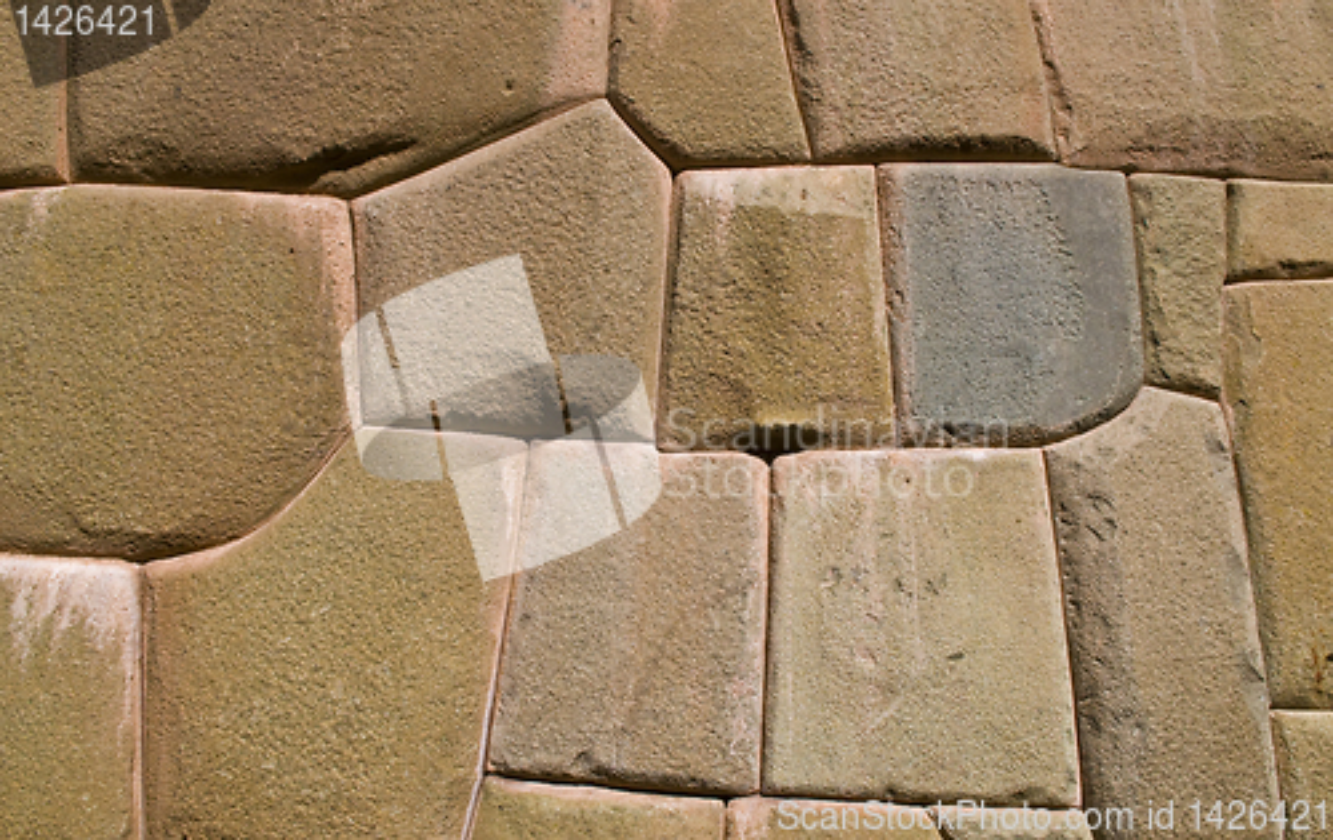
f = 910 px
Input: How far off is the large stone block at column 918, row 633 from pixel column 955, row 468 (millimetres)? No need to be exact. Reply in plain English.
Output: Straight-line distance, pixel column 955, row 468 to the large stone block at column 918, row 633: 201 mm.
Input: I'd like to know the distance between pixel column 299, row 580 and pixel column 145, row 204. Use millimetres. No need to be exact. Reply in plain English.
Output: The Euclidean distance from pixel column 299, row 580 to pixel column 145, row 204 measures 495 mm.
Input: I'd like the distance from the camera to pixel column 299, row 580. Use millimetres. No need to be exact. Reply in plain English.
Output: From where the picture was taken, pixel column 299, row 580 is about 1072 mm away.
Input: Is pixel column 145, row 204 more than 700 mm from where the picture was taken?
Output: yes
Input: How much distance separates the camera from the large stone block at column 918, row 633 (millimetres)? No need to be exact. Reply in plain English.
Output: From the viewpoint of this photo, the large stone block at column 918, row 633 is 1064 mm away.
Input: Tell me the distance from the viewpoint to pixel column 782, row 92. Use millimetres. No need to be exact. Reply in plain English.
Output: Pixel column 782, row 92 has a depth from the camera of 1108 mm.
